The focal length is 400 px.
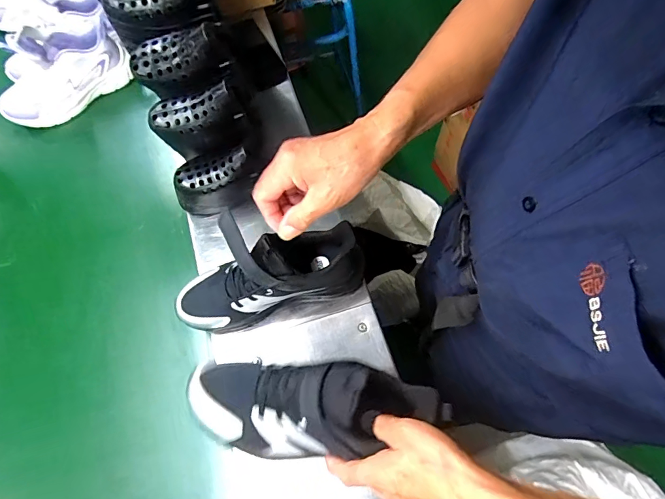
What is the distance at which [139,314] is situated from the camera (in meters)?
0.599

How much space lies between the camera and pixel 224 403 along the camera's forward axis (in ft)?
1.373

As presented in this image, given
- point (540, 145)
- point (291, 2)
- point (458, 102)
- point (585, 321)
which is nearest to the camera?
point (585, 321)

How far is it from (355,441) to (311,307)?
0.273m

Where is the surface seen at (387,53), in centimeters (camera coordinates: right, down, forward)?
(25.1, -90.2, 185.5)

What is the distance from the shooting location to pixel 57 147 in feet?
2.433

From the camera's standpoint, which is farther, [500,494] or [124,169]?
[124,169]

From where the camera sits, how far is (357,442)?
1.226 ft

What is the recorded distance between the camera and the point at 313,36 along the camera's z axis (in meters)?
1.419

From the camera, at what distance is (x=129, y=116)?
0.772m

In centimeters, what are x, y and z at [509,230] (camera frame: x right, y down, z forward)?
(13.3, -1.4, 30.4)

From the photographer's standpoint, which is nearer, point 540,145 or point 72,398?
point 540,145

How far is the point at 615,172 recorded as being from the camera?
21.4 cm

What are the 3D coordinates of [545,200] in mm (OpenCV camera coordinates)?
(140, -32, 265)

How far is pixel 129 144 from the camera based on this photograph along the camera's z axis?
74.6cm

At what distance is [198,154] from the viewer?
62.0 centimetres

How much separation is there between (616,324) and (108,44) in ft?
2.866

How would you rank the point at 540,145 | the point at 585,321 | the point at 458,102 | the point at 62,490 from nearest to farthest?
1. the point at 585,321
2. the point at 540,145
3. the point at 458,102
4. the point at 62,490

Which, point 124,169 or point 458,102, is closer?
point 458,102

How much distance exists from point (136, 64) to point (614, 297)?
60.0 centimetres

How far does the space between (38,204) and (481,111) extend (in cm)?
72.3

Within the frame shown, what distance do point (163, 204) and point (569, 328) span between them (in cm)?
64.2

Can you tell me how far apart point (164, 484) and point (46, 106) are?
67.8 centimetres
